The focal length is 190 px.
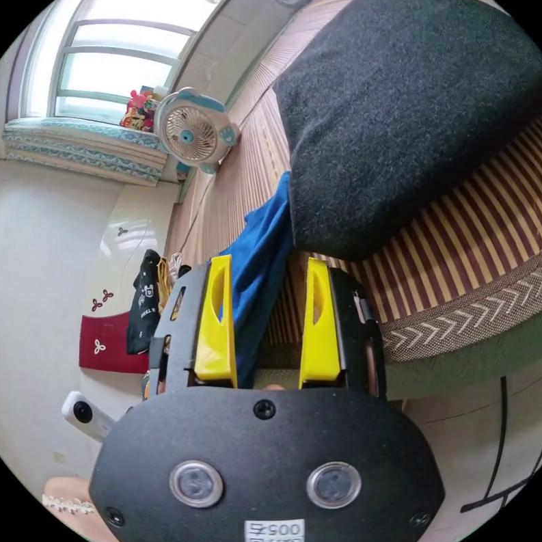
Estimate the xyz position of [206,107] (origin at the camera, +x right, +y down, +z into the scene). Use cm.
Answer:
(-20.2, -50.6, 44.9)

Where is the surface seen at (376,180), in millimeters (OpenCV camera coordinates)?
(72, -62, 111)

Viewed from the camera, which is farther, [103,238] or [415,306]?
[103,238]

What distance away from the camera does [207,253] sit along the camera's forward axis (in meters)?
0.572

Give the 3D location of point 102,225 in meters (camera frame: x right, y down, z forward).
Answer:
(-1.452, -0.379, 1.252)

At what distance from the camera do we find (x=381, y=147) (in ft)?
0.351

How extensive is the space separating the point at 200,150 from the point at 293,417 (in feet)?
2.558

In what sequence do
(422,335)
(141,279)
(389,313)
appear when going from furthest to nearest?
(141,279)
(389,313)
(422,335)

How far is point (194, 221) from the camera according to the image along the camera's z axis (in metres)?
0.936

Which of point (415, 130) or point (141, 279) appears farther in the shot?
point (141, 279)

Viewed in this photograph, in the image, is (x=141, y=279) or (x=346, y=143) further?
(x=141, y=279)

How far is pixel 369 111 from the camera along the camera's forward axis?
4.56 inches

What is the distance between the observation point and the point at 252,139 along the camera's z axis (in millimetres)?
442

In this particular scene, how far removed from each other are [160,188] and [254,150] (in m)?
1.735

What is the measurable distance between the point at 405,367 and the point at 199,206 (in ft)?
3.014

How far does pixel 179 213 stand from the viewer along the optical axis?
1580 mm

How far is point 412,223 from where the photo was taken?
0.123 metres

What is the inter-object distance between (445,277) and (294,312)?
0.161m

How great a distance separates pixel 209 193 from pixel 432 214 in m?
0.756

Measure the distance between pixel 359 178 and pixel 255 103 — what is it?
0.637 metres

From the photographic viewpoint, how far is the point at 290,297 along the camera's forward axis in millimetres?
234

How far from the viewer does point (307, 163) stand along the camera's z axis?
174mm

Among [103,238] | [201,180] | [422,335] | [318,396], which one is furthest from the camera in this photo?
[103,238]
